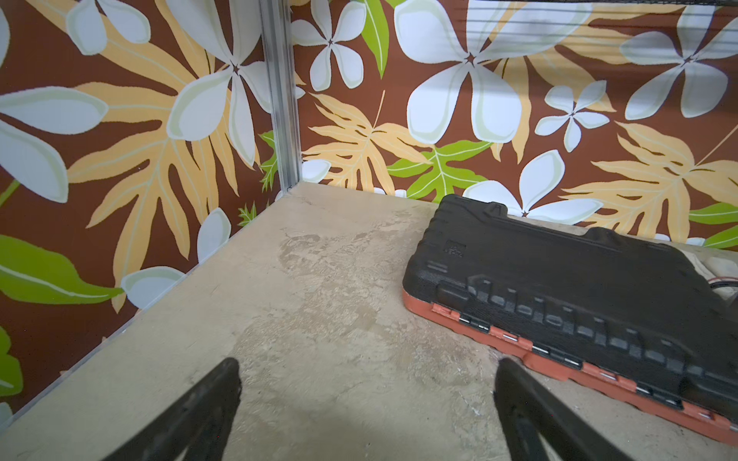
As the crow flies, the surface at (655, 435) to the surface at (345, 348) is 24.1 cm.
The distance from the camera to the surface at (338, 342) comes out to 24.1 cm.
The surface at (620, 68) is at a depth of 36.5 cm.
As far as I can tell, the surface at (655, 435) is 19.2 cm from the camera.
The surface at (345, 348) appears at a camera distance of 23.7 cm.
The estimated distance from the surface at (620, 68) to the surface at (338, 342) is 50.7 cm.
